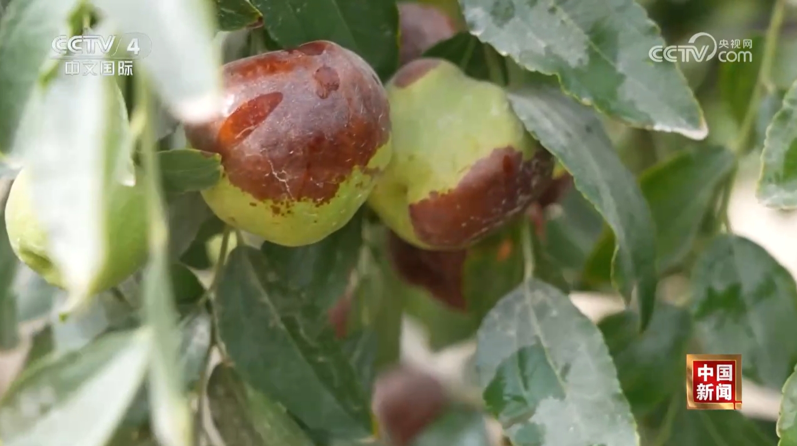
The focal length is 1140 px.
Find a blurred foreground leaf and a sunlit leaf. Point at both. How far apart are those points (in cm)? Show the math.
Blurred foreground leaf: pixel (288, 342), depth ≈ 21.1 cm
Sunlit leaf: pixel (594, 182), depth ≈ 20.3 cm
Gap across the image ≈ 6.3 cm
Depth gap = 21.1 - 20.3 = 0.8 cm
Total distance = √(gap across the image² + depth gap²) = √(6.3² + 0.8²) = 6.4 cm
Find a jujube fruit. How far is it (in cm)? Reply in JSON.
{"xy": [297, 143], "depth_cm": 18.8}
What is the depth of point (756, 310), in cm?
23.3
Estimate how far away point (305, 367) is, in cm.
21.1
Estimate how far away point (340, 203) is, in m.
0.195
